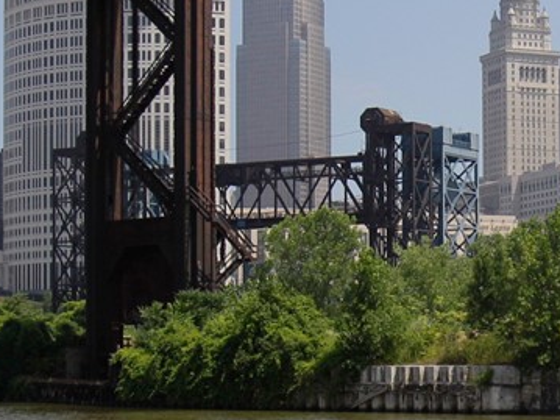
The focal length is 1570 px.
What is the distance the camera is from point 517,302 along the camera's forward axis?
2427 inches

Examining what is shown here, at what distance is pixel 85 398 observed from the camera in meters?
74.5

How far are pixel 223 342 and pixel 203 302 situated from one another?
342 centimetres

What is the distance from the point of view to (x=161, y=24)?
7147 cm

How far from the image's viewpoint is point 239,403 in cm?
6675

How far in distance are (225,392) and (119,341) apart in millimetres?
8822

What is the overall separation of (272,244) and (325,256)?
3932 millimetres

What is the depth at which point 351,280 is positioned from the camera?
66.7m

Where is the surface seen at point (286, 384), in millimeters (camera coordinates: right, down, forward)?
(237, 7208, 65376)

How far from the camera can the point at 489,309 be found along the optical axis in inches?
2527

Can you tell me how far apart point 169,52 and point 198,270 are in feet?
31.4

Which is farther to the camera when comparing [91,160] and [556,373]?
[91,160]

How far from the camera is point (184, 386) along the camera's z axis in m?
67.9

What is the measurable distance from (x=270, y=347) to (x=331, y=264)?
35.8 feet

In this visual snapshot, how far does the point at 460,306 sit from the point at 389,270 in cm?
1012

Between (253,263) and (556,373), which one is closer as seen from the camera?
(556,373)

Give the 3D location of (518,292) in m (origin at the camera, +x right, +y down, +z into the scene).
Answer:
(9.37, 3.24, 61.68)

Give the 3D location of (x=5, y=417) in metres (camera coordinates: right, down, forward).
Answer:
(-10.96, 8.41, 65.41)

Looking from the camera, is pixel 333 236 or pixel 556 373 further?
pixel 333 236

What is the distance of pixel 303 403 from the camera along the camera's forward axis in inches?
2560

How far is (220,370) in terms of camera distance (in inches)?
2626
